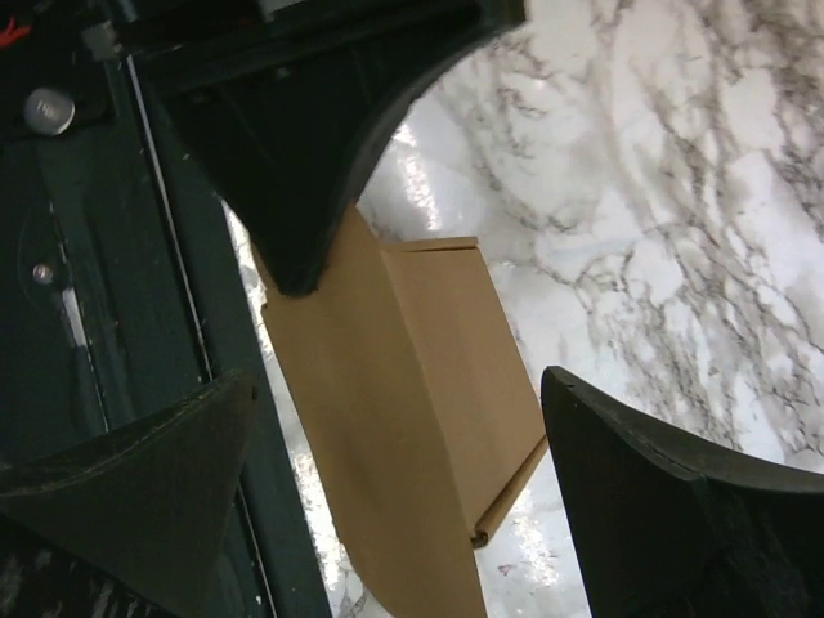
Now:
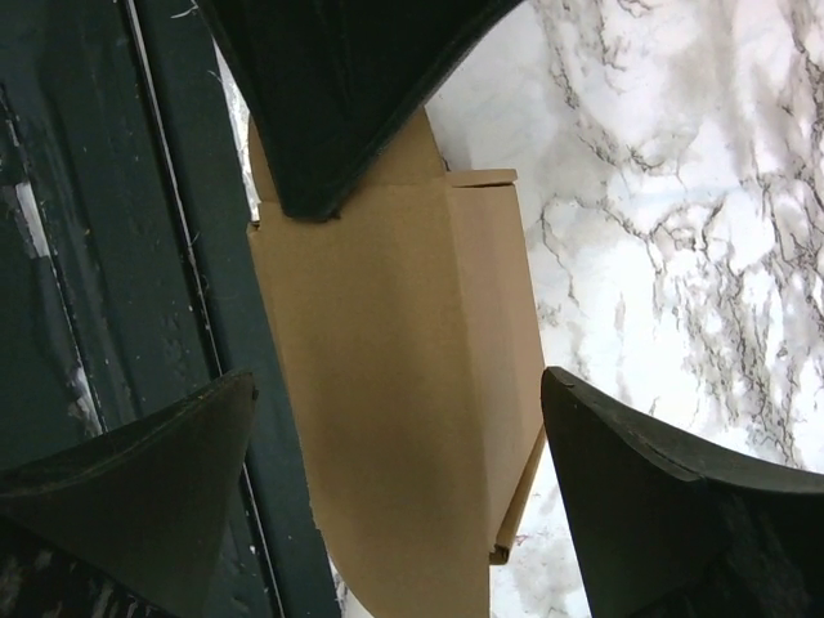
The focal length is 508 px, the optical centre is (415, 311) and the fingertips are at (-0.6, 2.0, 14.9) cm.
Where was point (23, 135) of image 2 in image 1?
[70, 254]
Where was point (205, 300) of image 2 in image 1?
[212, 372]
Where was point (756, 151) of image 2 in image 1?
[651, 207]
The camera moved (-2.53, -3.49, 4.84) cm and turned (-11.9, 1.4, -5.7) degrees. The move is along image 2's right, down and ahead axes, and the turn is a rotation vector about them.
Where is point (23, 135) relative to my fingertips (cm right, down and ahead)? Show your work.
Same point in image 1: (70, 254)
Lens distortion: small
Without the rotation = (70, 254) rotated by (11.9, -1.4, 5.7) degrees = (45, 103)
Shift in y = 103 - 135 = -32 px
Pixels from centre = 103 - 311 = -208 px
Depth = (focal length * move down - pixels from centre * move ahead) / shift = (508 * (-3.49) - (-208) * 4.84) / (-32) = (-1772.92 - (-1006.72)) / (-32) = -766.2 / (-32) = 23.9 cm
Right of the camera ~ -18.8 cm
Down from the camera ~ -8.4 cm
Offset = (right, down, depth) - fingertips = (-18.8, -8.4, 23.9) - (-0.6, 2.0, 14.9) = (-18.2, -10.4, 9.0) cm
Would closing now pinch that exact spot? no
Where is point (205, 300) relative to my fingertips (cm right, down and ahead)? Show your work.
Same point in image 1: (212, 372)
Lens distortion: small
Without the rotation = (212, 372) rotated by (11.9, -1.4, 5.7) degrees = (197, 245)
Shift in y = 245 - 300 = -55 px
Pixels from centre = 245 - 311 = -66 px
Depth = (focal length * move down - pixels from centre * move ahead) / shift = (508 * (-3.49) - (-66) * 4.84) / (-55) = (-1772.92 - (-319.44)) / (-55) = -1453.48 / (-55) = 26.4 cm
Right of the camera = (x - centre x) * depth / focal length = (205 - 415) * 26.4 / 508 = -10.9 cm
Down from the camera = (y - centre y) * depth / focal length = (300 - 311) * 26.4 / 508 = -0.6 cm
Offset = (right, down, depth) - fingertips = (-10.9, -0.6, 26.4) - (-0.6, 2.0, 14.9) = (-10.3, -2.6, 11.5) cm
Would closing now pinch that exact spot? no
